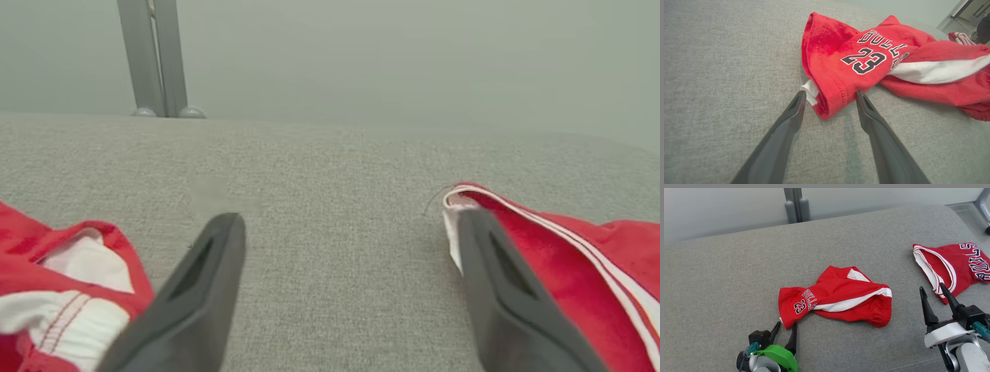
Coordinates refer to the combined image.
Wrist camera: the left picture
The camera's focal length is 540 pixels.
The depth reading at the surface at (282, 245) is thirty-one centimetres.
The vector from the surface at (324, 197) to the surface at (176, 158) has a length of twelve centimetres.
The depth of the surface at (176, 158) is thirty-nine centimetres.
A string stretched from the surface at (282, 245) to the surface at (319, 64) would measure forty-eight centimetres.
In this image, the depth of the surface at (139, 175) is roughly thirty-seven centimetres.
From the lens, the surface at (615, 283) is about twenty-five centimetres away.
